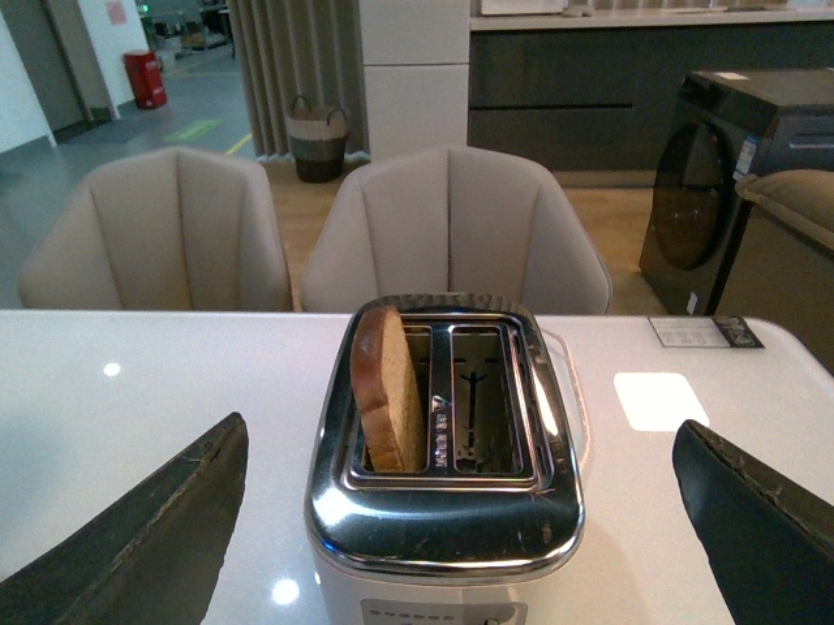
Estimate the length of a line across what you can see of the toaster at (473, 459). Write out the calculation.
True size: about 14.7 cm
Endpoints: (312, 459), (575, 459)
Apparent size = 575 - 312 = 263 px
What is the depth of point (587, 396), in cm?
61.2
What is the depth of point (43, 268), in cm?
87.4
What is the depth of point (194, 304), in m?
0.99
